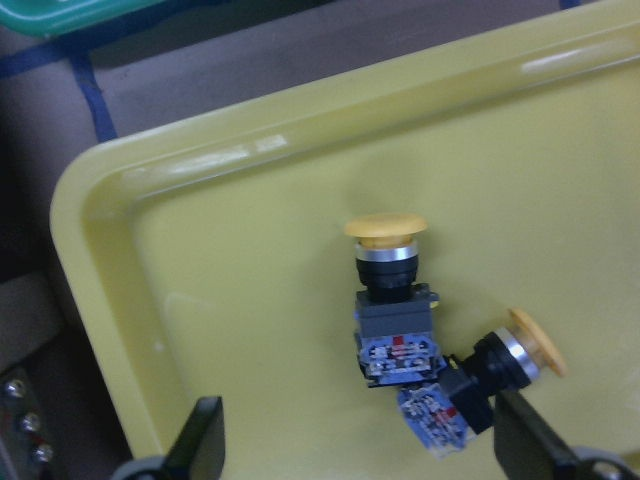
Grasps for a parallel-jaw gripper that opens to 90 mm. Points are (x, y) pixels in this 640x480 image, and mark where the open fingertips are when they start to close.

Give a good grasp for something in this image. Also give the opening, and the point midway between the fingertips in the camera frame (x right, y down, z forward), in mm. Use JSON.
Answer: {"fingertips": [[346, 382], [458, 287]], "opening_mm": 74, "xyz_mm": [40, 48, 234]}

